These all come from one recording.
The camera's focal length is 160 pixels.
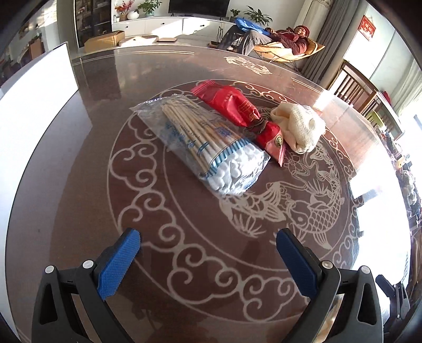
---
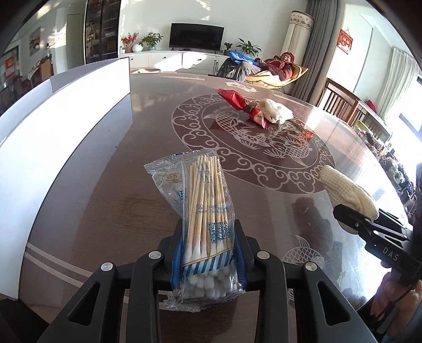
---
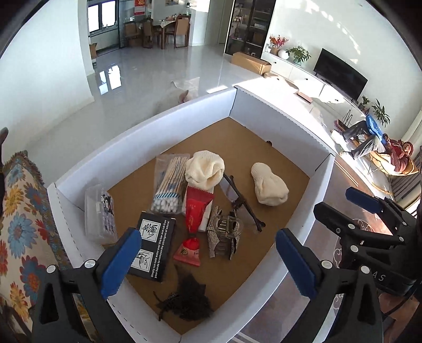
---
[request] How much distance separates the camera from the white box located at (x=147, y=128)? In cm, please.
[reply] About 25.5 centimeters
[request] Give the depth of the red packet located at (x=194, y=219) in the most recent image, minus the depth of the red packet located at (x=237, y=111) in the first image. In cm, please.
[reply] 6.6 centimeters
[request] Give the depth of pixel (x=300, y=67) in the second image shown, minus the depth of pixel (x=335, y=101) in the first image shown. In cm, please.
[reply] 107.3 centimeters
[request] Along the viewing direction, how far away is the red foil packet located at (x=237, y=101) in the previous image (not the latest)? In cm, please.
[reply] About 28.7 centimeters
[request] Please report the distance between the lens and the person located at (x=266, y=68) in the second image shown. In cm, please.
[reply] About 140.3 centimeters
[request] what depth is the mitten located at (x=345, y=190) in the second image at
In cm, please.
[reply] About 13.9 centimeters
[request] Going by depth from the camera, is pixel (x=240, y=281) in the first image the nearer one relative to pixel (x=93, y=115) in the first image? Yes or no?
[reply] Yes
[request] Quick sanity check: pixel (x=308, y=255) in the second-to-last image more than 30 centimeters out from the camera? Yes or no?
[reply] No
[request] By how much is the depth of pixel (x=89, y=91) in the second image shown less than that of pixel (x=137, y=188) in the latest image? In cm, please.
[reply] 9.8 centimeters
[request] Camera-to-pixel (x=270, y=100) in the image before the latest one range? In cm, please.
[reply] About 30.0 centimeters
